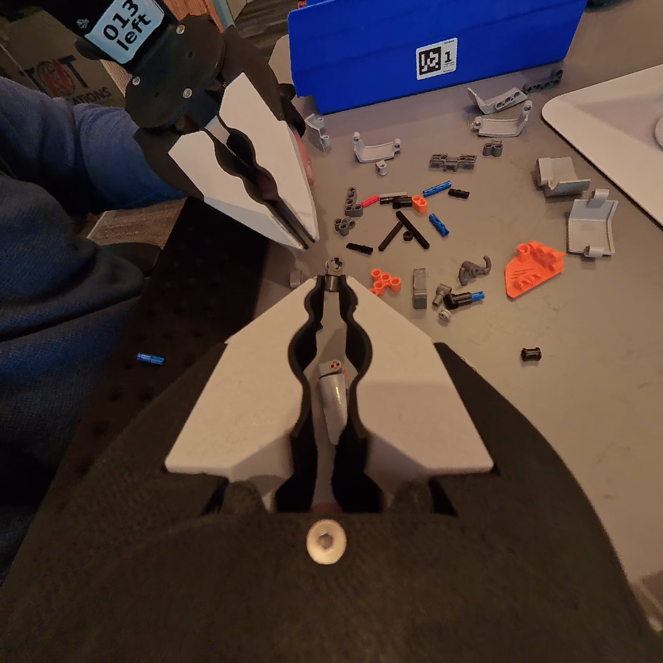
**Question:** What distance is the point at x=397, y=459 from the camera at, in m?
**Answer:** 0.068 metres.

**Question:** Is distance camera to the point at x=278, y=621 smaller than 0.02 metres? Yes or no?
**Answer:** No.

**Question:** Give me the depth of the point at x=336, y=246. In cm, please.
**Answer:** 27.1 centimetres.

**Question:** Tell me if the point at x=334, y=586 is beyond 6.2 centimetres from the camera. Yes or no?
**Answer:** No.

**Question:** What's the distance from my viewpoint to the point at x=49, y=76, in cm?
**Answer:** 205.7 centimetres.

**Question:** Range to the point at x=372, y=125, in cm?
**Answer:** 35.1 centimetres.

